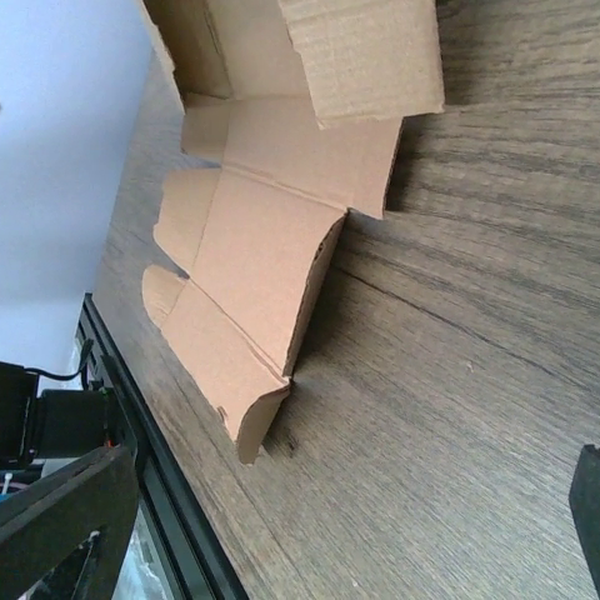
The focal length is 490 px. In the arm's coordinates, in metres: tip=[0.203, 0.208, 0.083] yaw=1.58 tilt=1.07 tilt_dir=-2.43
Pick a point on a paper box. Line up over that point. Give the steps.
Paper box: at (296, 88)
Where the gripper would land: (551, 466)
Gap right in the image ≈ -0.130 m
Gap up in the image ≈ 0.212 m
Image right, in the arm's axes = (cos(yaw), sin(yaw)) = (cos(1.58), sin(1.58)) = (-0.009, 1.000)
Image up, in the arm's axes = (-sin(yaw), cos(yaw)) = (-1.000, -0.009)
Move = gap right * image right + gap up * image up = -0.130 * (-0.009, 1.000) + 0.212 * (-1.000, -0.009) = (-0.211, -0.132) m
Target = tip + move = (0.203, 0.208) + (-0.211, -0.132) = (-0.008, 0.076) m
Distance to move = sqrt((-0.211)^2 + (-0.132)^2) = 0.249 m
Already lined up (within 0.02 m)? 0.249 >= 0.02, so no
